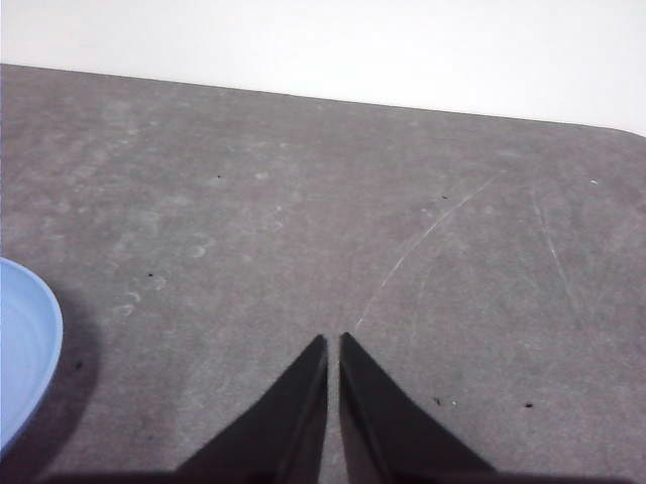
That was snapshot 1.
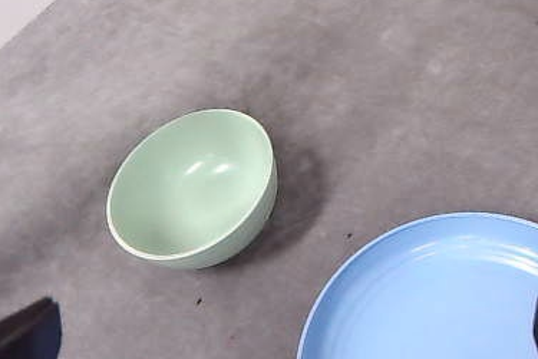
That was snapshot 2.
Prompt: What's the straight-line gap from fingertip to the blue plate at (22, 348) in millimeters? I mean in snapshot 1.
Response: 217 millimetres from the fingertips.

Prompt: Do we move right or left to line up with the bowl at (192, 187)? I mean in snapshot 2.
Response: That's left.

